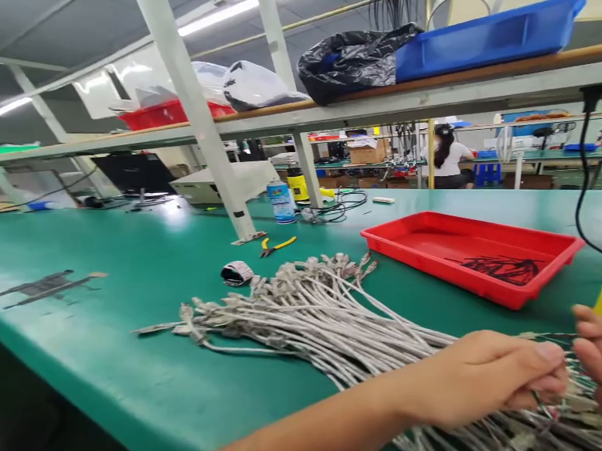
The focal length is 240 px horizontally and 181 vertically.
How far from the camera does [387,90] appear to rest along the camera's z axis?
35.1cm

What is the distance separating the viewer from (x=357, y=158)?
10.632ft

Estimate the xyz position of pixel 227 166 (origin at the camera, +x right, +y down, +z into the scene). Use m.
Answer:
(-0.186, -0.212, 0.718)

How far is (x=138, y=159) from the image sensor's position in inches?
71.58

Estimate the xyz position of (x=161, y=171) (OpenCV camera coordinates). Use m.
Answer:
(-0.827, -0.460, 1.800)

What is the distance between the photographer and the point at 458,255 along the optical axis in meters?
0.46

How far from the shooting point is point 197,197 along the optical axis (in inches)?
66.36

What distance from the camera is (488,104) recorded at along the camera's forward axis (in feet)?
1.46

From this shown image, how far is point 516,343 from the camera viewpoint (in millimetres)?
132

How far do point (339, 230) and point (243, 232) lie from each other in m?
0.30

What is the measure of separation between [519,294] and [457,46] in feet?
1.51

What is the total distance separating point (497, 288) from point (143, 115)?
1.07 m

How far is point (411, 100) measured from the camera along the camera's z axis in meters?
0.35

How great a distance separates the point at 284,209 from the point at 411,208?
647 millimetres

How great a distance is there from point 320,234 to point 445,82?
2.250 ft

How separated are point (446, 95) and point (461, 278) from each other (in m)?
0.39

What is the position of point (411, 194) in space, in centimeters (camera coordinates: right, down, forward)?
(58.9, -21.9, 120.2)

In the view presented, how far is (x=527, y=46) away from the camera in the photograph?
21.6 cm
